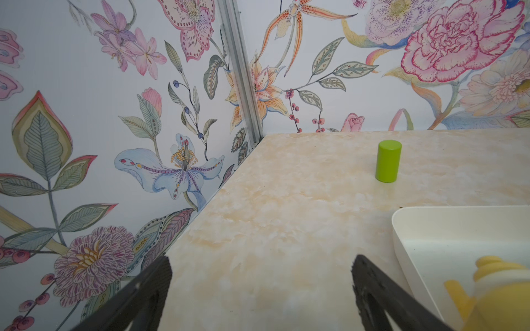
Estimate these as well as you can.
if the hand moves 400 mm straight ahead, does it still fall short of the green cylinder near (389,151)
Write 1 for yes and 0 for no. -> 0
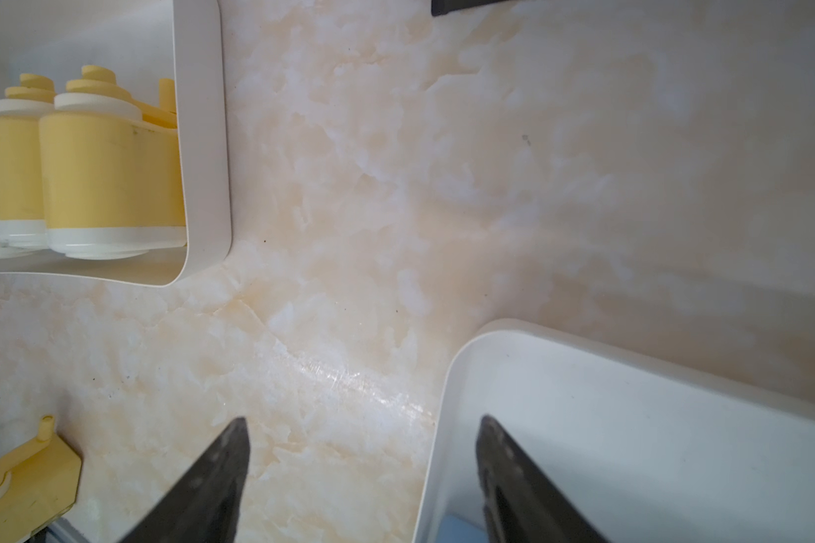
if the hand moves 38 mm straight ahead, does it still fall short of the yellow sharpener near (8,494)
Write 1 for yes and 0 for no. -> 1
